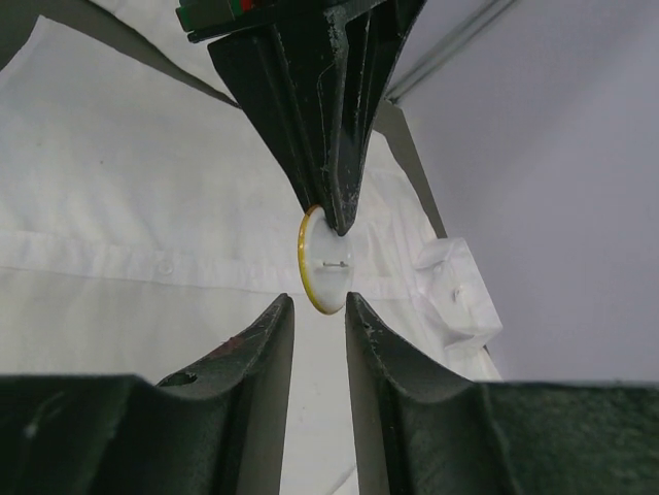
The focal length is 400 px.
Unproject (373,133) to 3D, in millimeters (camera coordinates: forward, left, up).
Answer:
(669, -73, 194)

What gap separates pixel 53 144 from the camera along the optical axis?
310mm

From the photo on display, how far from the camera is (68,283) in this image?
277mm

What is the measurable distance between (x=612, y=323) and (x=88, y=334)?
634 millimetres

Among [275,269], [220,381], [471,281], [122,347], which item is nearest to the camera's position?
[220,381]

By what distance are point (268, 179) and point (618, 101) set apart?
1.737 ft

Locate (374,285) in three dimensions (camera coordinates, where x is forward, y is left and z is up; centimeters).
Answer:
(50.3, -5.6, -4.2)

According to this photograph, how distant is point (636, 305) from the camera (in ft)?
1.784

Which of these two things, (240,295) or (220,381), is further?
(240,295)

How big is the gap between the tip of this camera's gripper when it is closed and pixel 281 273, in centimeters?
26.8

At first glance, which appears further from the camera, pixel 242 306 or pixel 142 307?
pixel 242 306

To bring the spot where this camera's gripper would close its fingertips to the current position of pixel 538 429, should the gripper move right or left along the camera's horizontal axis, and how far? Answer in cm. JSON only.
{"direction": "right", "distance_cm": 2.0}

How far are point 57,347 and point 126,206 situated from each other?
0.402 feet

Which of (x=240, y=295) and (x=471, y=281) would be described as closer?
(x=240, y=295)

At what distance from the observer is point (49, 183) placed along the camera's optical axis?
296mm

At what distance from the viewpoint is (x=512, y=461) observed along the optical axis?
3.1 cm

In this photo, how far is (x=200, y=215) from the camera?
376 millimetres

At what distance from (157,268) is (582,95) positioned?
662 millimetres

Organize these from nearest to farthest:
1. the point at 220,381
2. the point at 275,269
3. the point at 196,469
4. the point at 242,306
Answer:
the point at 196,469
the point at 220,381
the point at 242,306
the point at 275,269

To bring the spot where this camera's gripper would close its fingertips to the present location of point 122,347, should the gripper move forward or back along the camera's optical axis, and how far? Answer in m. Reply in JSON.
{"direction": "forward", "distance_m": 0.134}

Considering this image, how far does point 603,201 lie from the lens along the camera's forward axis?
0.585m

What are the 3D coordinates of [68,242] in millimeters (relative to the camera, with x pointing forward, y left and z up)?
(287, 187, 6)

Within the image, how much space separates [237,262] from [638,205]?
550 mm

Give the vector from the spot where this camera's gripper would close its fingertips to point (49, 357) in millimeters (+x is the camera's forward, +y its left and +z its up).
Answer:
(103, 173, -47)

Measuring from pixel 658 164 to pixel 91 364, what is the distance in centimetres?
69.6

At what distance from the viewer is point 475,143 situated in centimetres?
74.5

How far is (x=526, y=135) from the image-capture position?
0.677m
